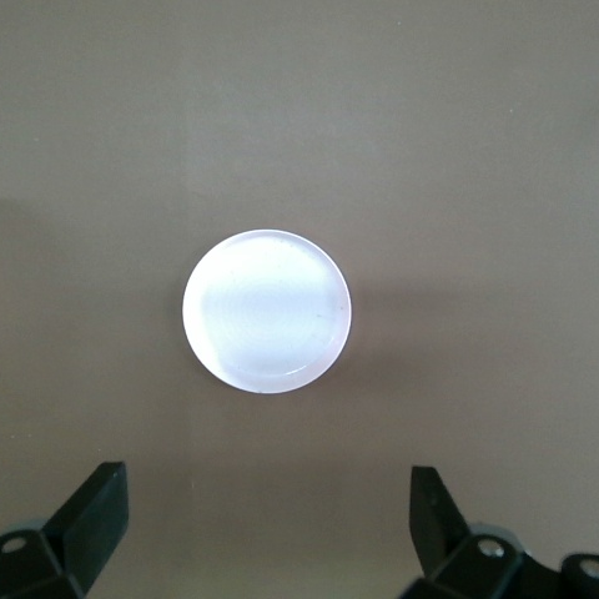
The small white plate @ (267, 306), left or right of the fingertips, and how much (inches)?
Left: 1.1 inches
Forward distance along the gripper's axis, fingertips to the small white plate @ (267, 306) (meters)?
0.388 meters
